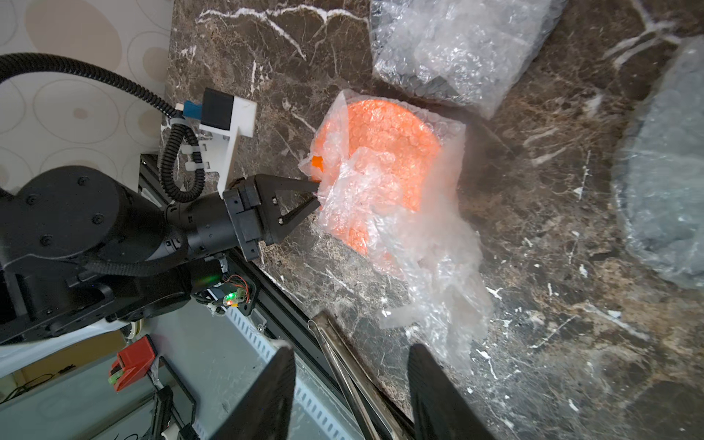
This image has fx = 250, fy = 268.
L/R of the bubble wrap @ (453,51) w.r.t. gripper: right
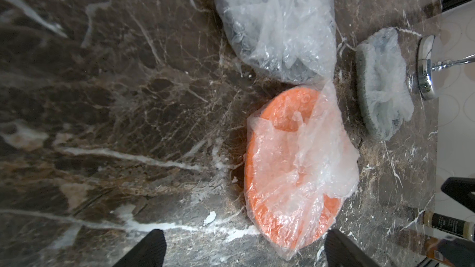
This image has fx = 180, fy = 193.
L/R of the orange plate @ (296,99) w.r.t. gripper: right
